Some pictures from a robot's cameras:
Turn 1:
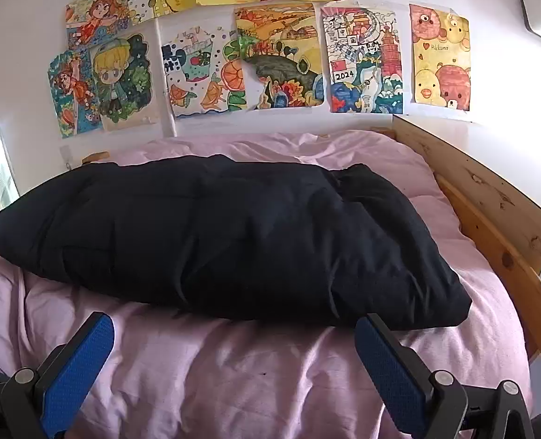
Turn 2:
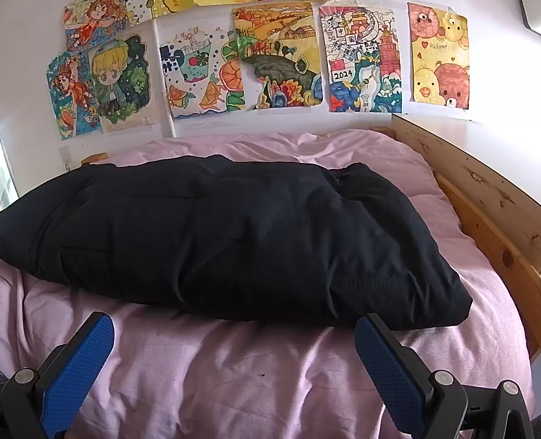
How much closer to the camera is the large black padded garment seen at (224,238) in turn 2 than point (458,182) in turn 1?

296 millimeters.

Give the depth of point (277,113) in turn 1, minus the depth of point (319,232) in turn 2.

689 millimeters.

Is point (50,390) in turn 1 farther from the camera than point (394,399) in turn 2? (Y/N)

N.

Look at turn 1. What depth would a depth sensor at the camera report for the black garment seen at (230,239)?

216 millimeters.

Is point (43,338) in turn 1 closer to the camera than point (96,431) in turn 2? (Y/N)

N.

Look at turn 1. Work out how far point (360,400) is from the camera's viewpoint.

193 millimeters.

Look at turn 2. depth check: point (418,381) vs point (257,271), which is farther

Point (257,271).

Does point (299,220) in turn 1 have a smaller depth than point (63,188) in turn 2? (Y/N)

Y.

